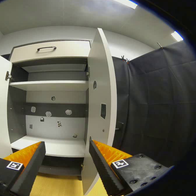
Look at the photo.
As seen in the photo, which lies farther from the camera: the surface at (100, 163) or the surface at (118, 59)? Reply in plain English.
Between the surface at (100, 163) and the surface at (118, 59), the more distant from the lens is the surface at (118, 59).
Check if the surface at (111, 118) is closer to camera than the surface at (26, 134). (yes/no)
Yes.
Can you tell me whether the surface at (22, 72) or the surface at (13, 132) is closer to the camera? Reply in plain English.
Checking the surface at (22, 72) against the surface at (13, 132), the one with less depth is the surface at (13, 132).
Can you tell how far the surface at (31, 68) is from the camera? Reply in plain English.
By my estimate, the surface at (31, 68) is 49.2 centimeters from the camera.
Let me check the distance from the surface at (26, 134) to the surface at (31, 68). Reply in plain English.
Taking depth into account, the surface at (26, 134) and the surface at (31, 68) are 60.4 centimeters apart.
what's the real distance the surface at (22, 72) to the surface at (13, 132)
Reply in plain English.
A straight line from the surface at (22, 72) to the surface at (13, 132) would be 47.6 centimeters long.
What is the distance between the surface at (100, 163) and the surface at (118, 59), measured point to point? Reply in plain English.
In the real scene, the surface at (100, 163) and the surface at (118, 59) are separated by 126.1 centimeters, point to point.
